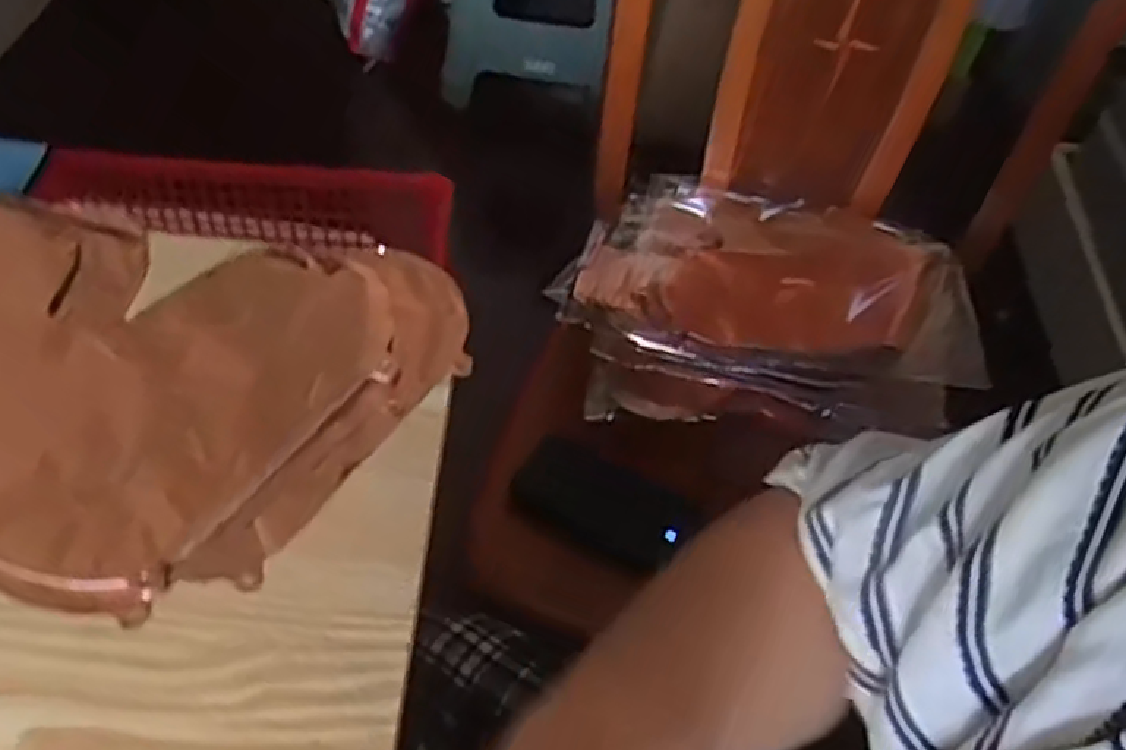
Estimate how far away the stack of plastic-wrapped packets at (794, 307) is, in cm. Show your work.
Endpoints: (546, 296), (979, 331)
True span ≈ 39.9 cm
Apparent span = √((979 - 546)² + (331 - 296)²) = 434 px
Focal length ≈ 960 px
Depth = focal length × true span / apparent span = 960 × 39.9 / 434 = 88.3 cm
